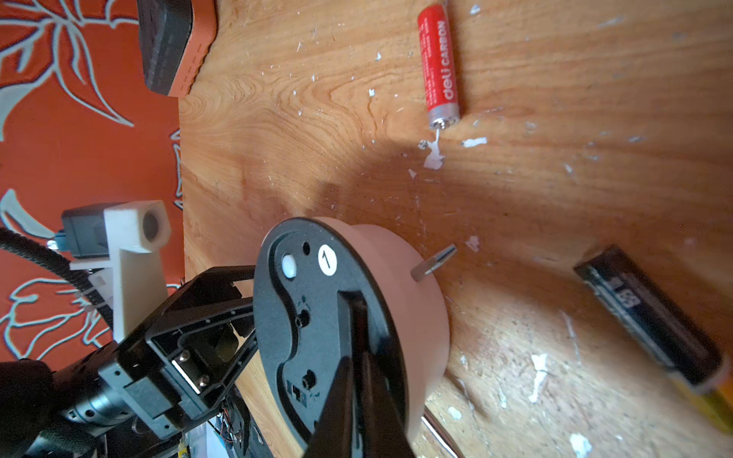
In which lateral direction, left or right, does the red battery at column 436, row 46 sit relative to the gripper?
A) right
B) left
A)

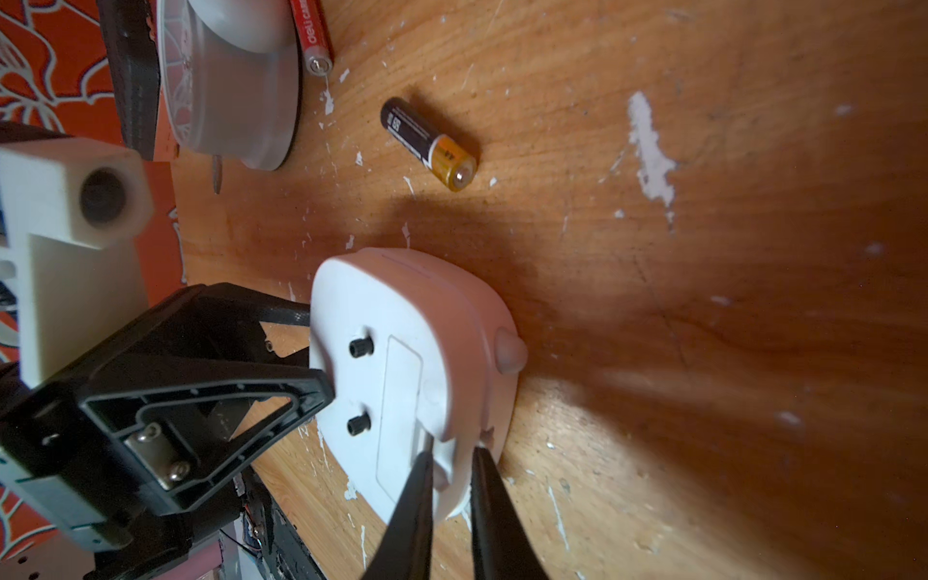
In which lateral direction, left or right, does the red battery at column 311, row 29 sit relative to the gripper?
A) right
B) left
B)

